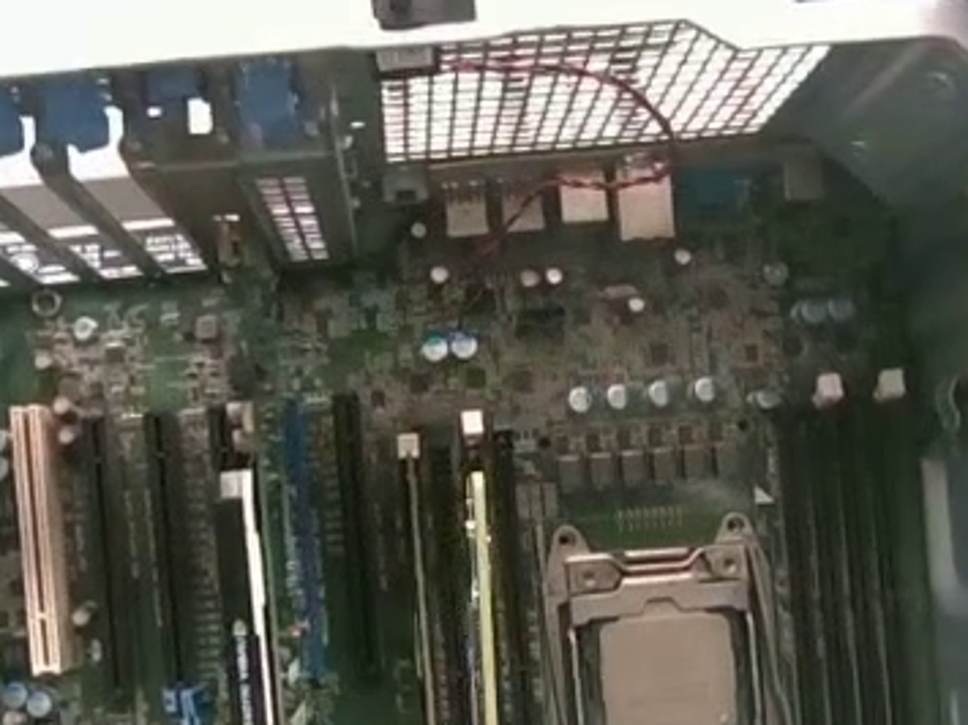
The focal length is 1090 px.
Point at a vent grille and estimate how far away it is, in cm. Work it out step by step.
Position in the image: (565, 88)
Opposite edges: (382, 104), (809, 73)
Size in the image = √((809 − 382)² + (104 − 73)²) = 428 px
Actual size ≈ 11.1 cm
Depth = focal length × actual size ÷ size in the image = 1090 × 11.1 ÷ 428 = 28.3 cm
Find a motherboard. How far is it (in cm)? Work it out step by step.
Position in the image: (579, 470)
Opposite edges: (1, 679), (922, 596)
Size in the image = √((922 − 1)² + (679 − 596)²) = 925 px
Actual size ≈ 30.3 cm
Depth = focal length × actual size ÷ size in the image = 1090 × 30.3 ÷ 925 = 35.7 cm
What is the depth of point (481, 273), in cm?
35.4
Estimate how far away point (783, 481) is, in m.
0.356
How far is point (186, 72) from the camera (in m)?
0.237
